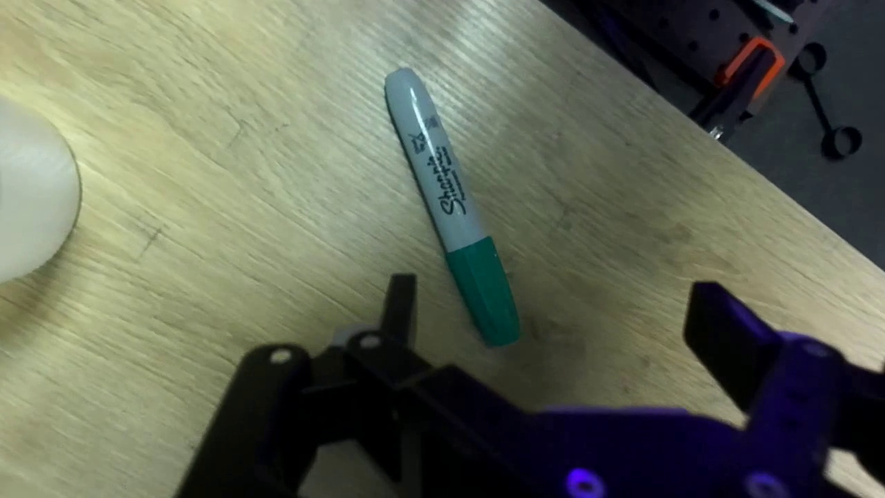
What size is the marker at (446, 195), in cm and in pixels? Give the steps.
Real size ≈ 14.1 cm
Endpoints: (395, 71), (508, 343)
Size in the image = √((508 − 395)² + (343 − 71)²) = 295 px
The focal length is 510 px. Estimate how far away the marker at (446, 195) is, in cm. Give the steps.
Distance from the camera = focal length × real size / size in the image = 510 × 14.1 / 295 = 24.4 cm
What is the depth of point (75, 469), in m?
0.238
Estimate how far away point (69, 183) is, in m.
0.217
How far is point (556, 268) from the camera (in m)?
0.258
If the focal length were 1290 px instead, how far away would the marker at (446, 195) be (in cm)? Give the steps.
Distance from the camera = focal length × real size / size in the image = 1290 × 14.1 / 295 = 61.7 cm
